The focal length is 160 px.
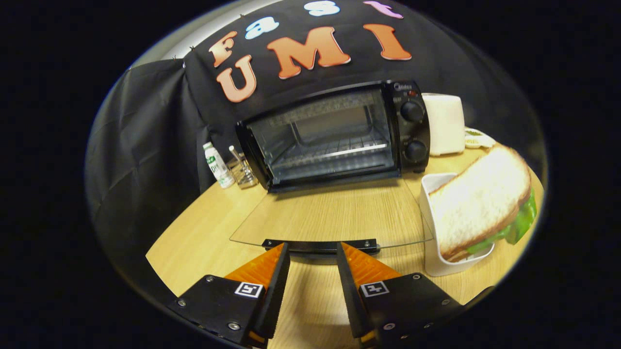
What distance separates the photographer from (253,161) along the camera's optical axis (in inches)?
10.98

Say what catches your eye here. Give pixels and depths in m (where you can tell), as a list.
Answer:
- small bottle (217,165): 0.448 m
- glass door (330,215)
- white holder (436,264)
- open toaster oven (335,133)
- sandwich (482,203)
- counter (194,237): 0.280 m

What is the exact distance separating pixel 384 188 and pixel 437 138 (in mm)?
183

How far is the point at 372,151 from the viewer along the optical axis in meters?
0.284

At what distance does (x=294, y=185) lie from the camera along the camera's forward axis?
29.6 cm

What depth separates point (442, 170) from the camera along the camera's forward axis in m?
0.236

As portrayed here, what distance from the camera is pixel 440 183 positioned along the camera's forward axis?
0.164 meters

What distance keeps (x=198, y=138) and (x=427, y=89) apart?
4.148 ft

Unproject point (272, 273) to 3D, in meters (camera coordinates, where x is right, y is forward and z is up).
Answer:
(-0.029, 0.088, -0.073)

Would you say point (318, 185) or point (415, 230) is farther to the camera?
point (318, 185)

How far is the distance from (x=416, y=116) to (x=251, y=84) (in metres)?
0.773

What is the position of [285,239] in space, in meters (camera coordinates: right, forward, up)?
(-0.043, 0.216, -0.098)

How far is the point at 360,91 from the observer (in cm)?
18.9

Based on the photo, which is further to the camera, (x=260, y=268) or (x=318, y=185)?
(x=318, y=185)

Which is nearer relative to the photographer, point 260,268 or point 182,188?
point 260,268

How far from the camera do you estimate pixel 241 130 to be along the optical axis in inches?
9.84

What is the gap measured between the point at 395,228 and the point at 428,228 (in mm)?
45

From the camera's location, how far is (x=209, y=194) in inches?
19.84
